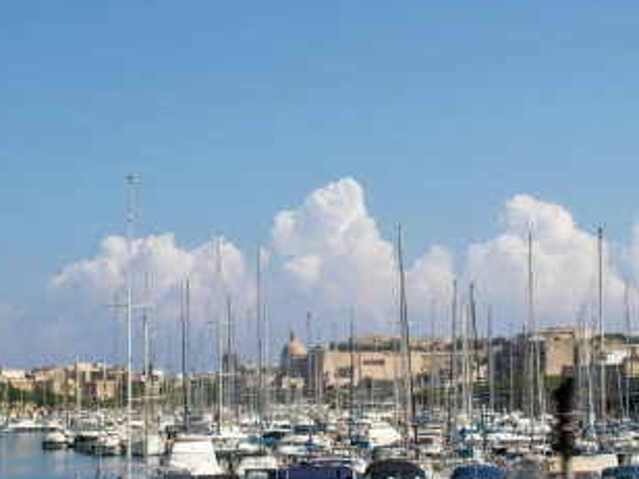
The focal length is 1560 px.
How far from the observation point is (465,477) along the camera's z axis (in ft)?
233

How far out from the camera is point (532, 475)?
7802 centimetres

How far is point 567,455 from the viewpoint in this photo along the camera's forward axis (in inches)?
582

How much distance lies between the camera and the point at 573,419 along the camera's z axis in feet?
48.2
